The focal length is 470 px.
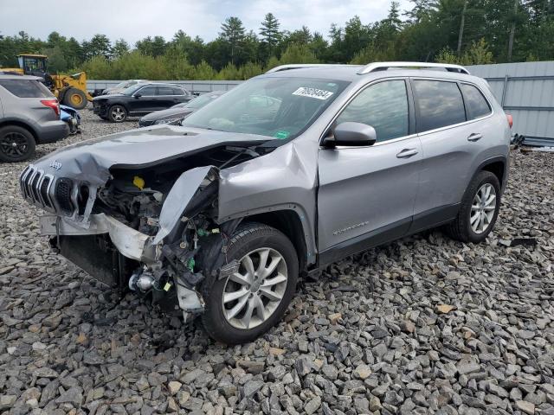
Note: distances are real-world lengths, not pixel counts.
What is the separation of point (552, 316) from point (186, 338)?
8.91ft

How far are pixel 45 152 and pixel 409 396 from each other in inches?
424

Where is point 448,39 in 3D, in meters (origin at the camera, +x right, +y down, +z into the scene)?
(19.57, -19.18, 53.44)

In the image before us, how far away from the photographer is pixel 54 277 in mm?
4082

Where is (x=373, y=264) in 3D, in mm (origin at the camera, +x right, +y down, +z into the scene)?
(899, 536, 4371)

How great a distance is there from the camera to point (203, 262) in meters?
2.72

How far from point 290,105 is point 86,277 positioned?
88.7 inches

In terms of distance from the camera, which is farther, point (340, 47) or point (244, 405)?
point (340, 47)

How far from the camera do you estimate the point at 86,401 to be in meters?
2.61

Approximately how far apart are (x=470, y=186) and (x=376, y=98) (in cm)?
155

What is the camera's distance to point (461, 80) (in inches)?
184

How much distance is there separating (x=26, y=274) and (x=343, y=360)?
2905 millimetres

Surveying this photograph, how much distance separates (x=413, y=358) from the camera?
3.03 meters

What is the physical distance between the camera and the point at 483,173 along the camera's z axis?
187 inches

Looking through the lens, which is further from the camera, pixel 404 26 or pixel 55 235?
pixel 404 26

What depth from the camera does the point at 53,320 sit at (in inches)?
134

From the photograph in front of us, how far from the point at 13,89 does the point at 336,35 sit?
190 ft

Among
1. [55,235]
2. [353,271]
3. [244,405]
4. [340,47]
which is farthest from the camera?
[340,47]

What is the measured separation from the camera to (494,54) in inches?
1988

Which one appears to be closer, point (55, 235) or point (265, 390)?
point (265, 390)

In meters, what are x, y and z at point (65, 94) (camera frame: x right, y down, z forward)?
(-9.66, -5.15, 21.41)

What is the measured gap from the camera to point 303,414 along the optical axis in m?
2.54

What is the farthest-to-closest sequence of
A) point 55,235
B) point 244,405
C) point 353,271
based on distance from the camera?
point 353,271, point 55,235, point 244,405
